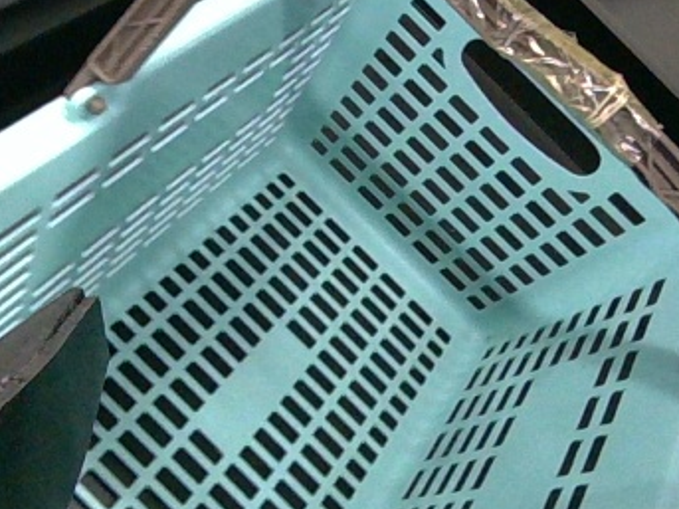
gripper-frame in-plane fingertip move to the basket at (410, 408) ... Right: 1.3 inches, down: 12.7 inches.
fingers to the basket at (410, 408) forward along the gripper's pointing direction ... 11.6 inches.
